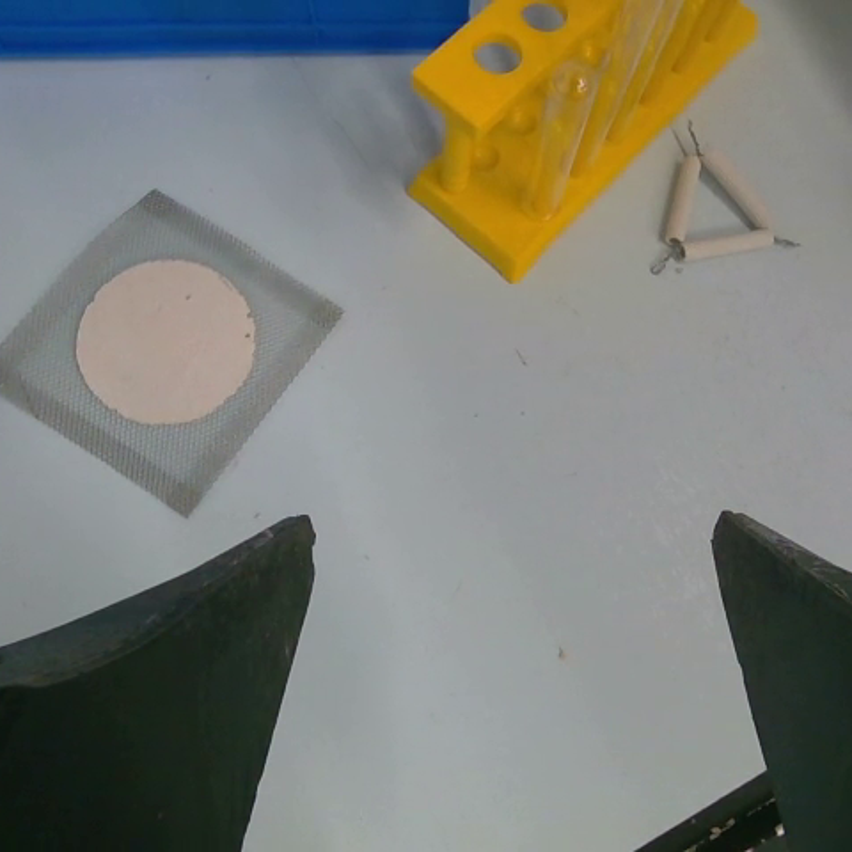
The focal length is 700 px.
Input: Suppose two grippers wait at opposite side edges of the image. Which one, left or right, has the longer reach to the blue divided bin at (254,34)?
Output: right
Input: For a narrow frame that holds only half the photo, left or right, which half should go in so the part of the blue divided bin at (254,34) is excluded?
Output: right
